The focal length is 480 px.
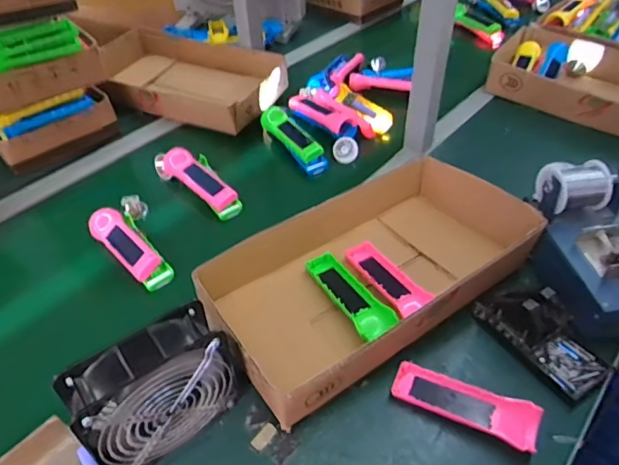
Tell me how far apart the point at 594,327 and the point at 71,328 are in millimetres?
986

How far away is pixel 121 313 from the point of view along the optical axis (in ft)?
3.61

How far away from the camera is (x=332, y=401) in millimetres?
560

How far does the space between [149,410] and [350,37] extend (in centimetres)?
121.1

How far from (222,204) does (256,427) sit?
1.193 feet

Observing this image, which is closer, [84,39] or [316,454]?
[316,454]

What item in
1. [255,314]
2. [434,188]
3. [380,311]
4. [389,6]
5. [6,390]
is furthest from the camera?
[389,6]

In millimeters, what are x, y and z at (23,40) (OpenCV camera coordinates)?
(-466, -312, 777)

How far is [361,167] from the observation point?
3.111 ft

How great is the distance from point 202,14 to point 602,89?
102.9 centimetres

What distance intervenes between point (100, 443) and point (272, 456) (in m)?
0.18

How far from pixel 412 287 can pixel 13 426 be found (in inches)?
33.85

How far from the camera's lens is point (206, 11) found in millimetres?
1339

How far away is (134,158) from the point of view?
1.01m

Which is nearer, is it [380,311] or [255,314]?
[380,311]

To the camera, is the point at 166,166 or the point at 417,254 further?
the point at 166,166

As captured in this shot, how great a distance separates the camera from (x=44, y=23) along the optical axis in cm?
80.0

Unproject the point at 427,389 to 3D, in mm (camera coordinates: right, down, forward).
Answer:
(136, 180, 557)

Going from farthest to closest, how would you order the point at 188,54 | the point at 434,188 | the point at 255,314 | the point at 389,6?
1. the point at 389,6
2. the point at 188,54
3. the point at 434,188
4. the point at 255,314

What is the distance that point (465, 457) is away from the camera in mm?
515

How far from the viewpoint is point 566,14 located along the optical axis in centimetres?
109.3

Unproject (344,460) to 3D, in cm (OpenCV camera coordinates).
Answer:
(3.8, 24.1, 51.5)

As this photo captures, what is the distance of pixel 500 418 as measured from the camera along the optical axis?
517mm
